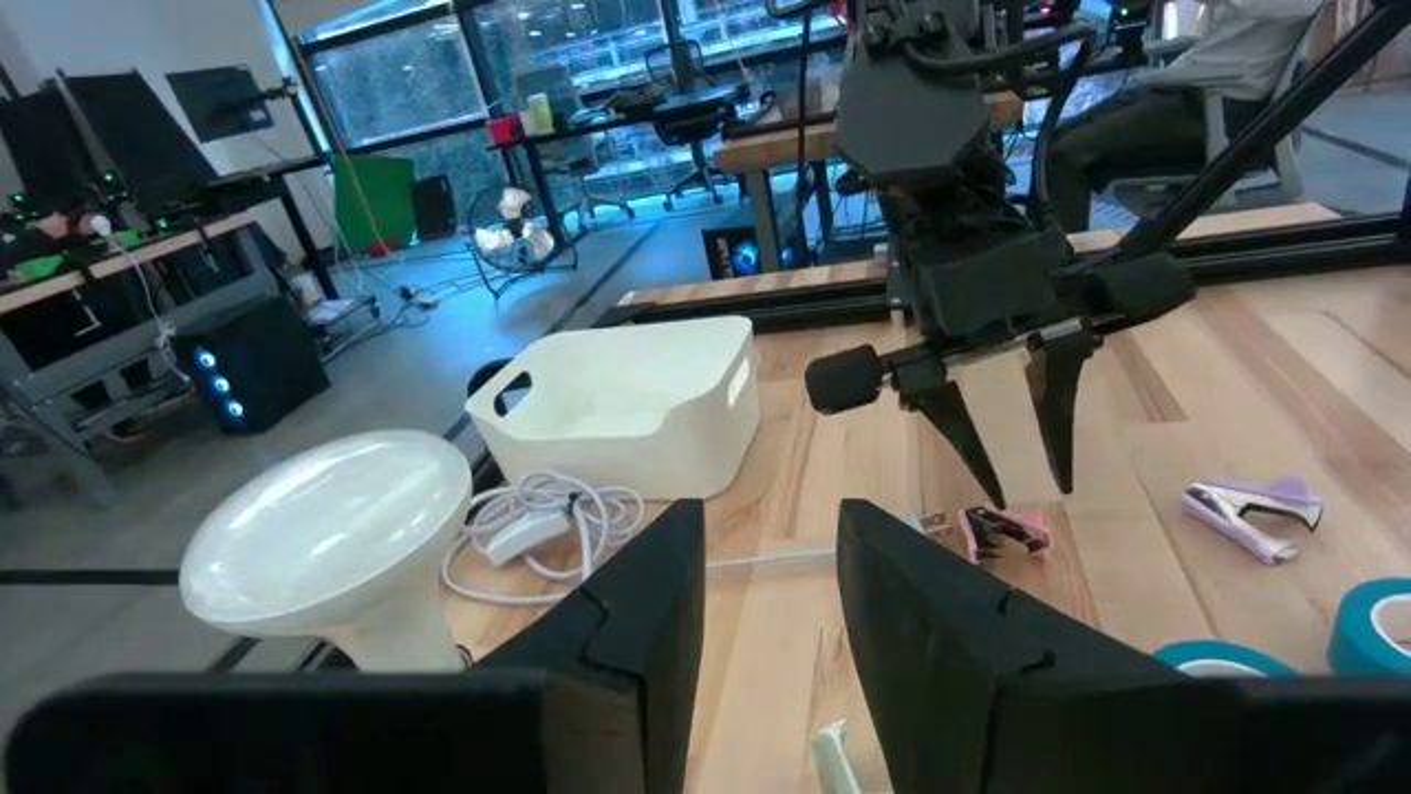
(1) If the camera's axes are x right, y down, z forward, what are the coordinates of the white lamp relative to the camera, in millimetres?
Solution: (-121, 48, 215)
